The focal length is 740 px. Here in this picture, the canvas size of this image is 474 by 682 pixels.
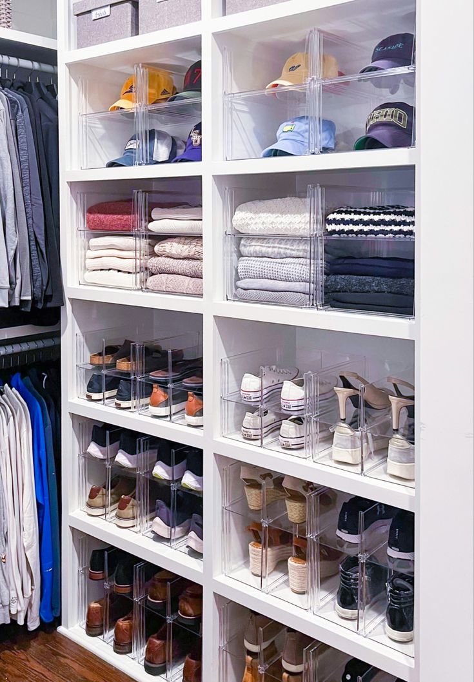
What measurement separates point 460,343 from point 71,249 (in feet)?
4.54

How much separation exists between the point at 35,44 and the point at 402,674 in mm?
2127

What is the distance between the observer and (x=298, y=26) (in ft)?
6.01

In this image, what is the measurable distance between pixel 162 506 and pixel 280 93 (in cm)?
125

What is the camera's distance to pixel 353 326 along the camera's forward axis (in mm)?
1716

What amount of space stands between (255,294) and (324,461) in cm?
47

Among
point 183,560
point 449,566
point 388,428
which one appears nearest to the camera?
point 449,566

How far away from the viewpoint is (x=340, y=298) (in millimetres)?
1811

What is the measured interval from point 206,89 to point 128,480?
130 centimetres

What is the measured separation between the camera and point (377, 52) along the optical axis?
175 centimetres

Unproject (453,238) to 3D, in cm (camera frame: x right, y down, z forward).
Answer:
(43, -20, 147)

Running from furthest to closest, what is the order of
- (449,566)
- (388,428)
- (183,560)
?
1. (183,560)
2. (388,428)
3. (449,566)

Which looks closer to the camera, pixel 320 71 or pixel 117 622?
pixel 320 71

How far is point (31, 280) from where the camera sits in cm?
231

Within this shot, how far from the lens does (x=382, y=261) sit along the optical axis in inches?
69.3

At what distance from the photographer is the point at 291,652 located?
6.54 ft

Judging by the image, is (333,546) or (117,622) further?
(117,622)

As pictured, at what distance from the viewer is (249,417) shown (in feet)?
6.60

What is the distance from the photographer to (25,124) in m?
2.28

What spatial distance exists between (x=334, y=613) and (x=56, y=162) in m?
1.62

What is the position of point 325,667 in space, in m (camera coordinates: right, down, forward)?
(0.24, 0.89, 2.02)

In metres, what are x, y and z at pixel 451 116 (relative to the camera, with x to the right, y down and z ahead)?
(0.42, -0.44, 1.45)
